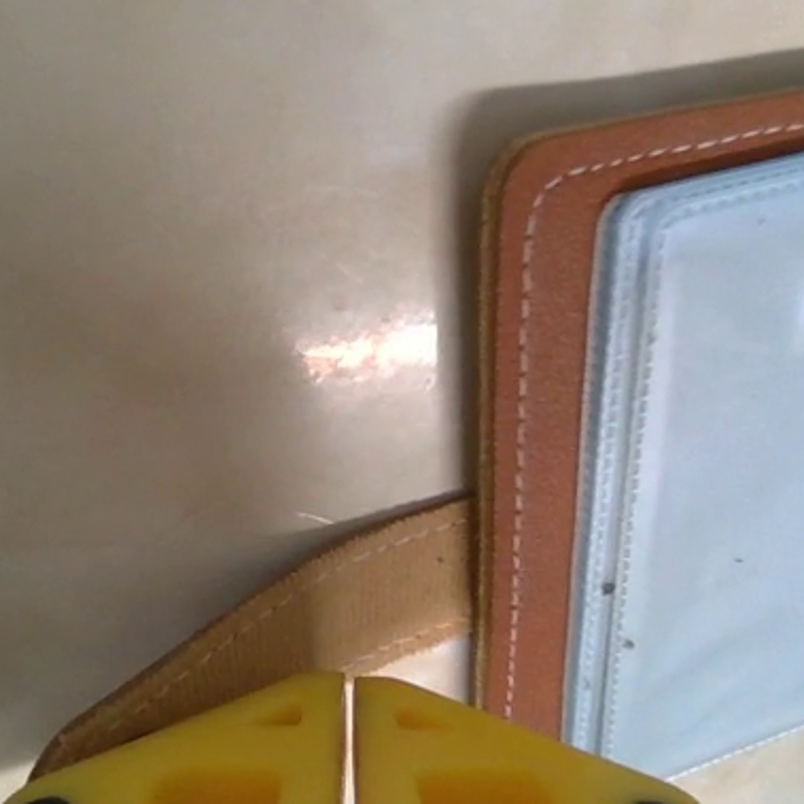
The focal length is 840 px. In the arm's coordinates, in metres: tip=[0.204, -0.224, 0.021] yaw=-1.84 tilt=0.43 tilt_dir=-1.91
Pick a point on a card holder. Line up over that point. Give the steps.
Card holder: at (794, 306)
Spot straight below the gripper: (324, 668)
Gap right in the picture ≈ 0.054 m
Gap up in the picture ≈ 0.041 m
Picture right, in the arm's axes = (cos(yaw), sin(yaw)) = (cos(-1.84), sin(-1.84)) = (-0.266, -0.964)
Picture up, in the arm's axes = (-sin(yaw), cos(yaw)) = (0.964, -0.266)
Move = gap right × picture right + gap up × picture up = 0.054 × (-0.266, -0.964) + 0.041 × (0.964, -0.266) = (0.025, -0.063) m
New position = tip + move = (0.204, -0.224) + (0.025, -0.063) = (0.229, -0.287) m
Distance to move = √(0.025² + (-0.063)²) = 0.068 m
Lined up already (within 0.02 m)? 0.068 ≥ 0.02, so no
